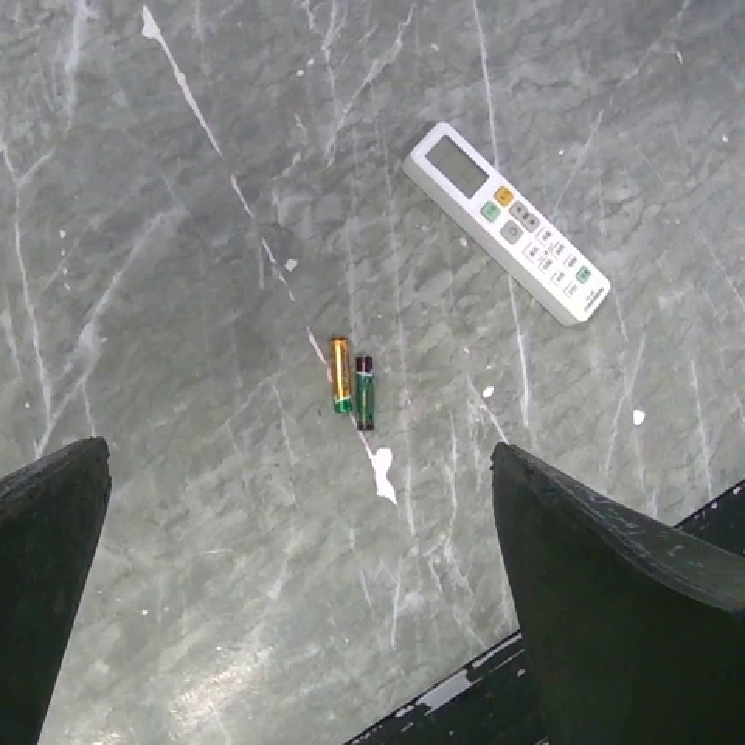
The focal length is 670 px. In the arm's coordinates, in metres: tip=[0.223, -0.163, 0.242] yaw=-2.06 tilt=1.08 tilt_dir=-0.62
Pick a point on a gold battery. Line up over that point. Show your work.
Gold battery: pixel (342, 357)
Spot straight below the gripper: (216, 478)
Offset right in the image ≈ 0.068 m
Offset up in the image ≈ 0.069 m
Image right, in the arm's axes = (cos(yaw), sin(yaw)) = (cos(-2.06), sin(-2.06)) = (-0.470, -0.883)
Image up, in the arm's axes = (-sin(yaw), cos(yaw)) = (0.883, -0.470)
Move = offset right × image right + offset up × image up = 0.068 × (-0.470, -0.883) + 0.069 × (0.883, -0.470) = (0.029, -0.092) m
Goal = tip + move = (0.223, -0.163) + (0.029, -0.092) = (0.252, -0.255) m
Distance to move = √(0.029² + (-0.092)²) = 0.096 m
Lined up before moving (within 0.02 m)? 0.096 ≥ 0.02, so no
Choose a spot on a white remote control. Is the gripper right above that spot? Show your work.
White remote control: pixel (447, 166)
Spot straight below the gripper: (216, 478)
Offset right in the image ≈ 0.129 m
Offset up in the image ≈ 0.186 m
Image right, in the arm's axes = (cos(yaw), sin(yaw)) = (cos(-2.06), sin(-2.06)) = (-0.470, -0.883)
Image up, in the arm's axes = (-sin(yaw), cos(yaw)) = (0.883, -0.470)
Move = offset right × image right + offset up × image up = 0.129 × (-0.470, -0.883) + 0.186 × (0.883, -0.470) = (0.104, -0.201) m
Goal = tip + move = (0.223, -0.163) + (0.104, -0.201) = (0.327, -0.364) m
Distance to move = √(0.104² + (-0.201)²) = 0.226 m
Lined up (within 0.02 m)? 0.226 ≥ 0.02, so no
